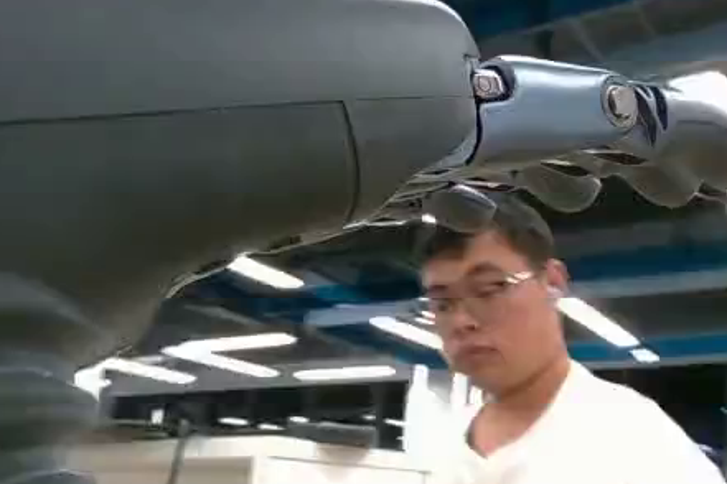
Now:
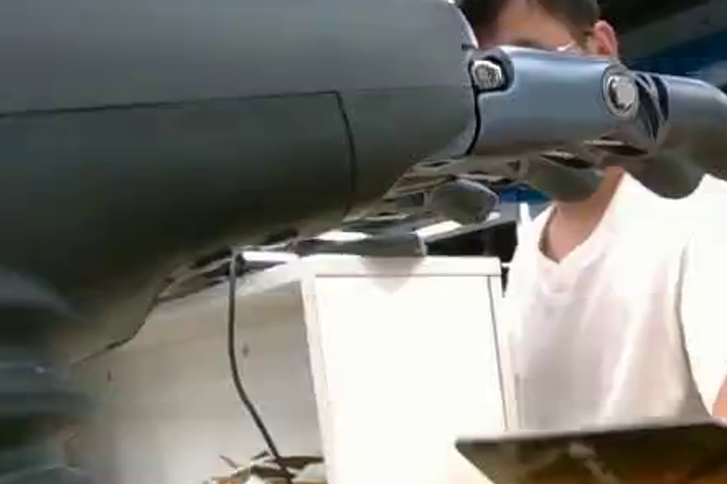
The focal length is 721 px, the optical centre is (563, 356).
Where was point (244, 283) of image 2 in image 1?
[193, 446]
